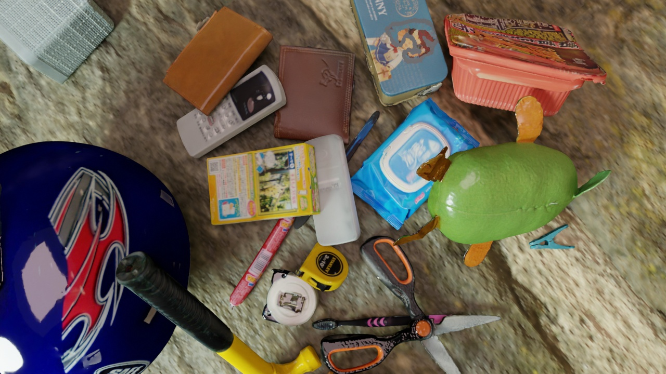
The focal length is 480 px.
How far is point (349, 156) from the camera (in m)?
0.616
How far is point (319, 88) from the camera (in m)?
0.606
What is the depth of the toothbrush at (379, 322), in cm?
60.1
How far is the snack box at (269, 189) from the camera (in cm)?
59.6
